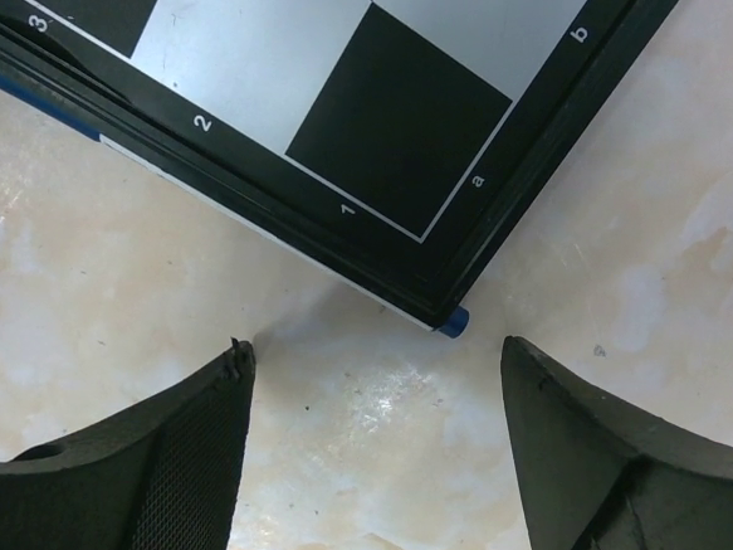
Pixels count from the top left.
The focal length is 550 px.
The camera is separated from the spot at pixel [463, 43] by 0.109 meters.
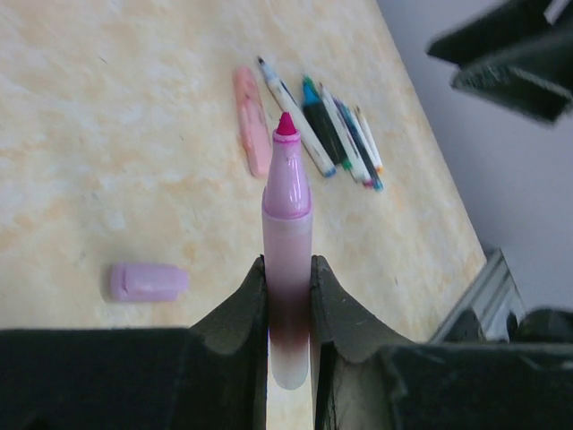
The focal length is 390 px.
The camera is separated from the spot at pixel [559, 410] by 0.030 meters.
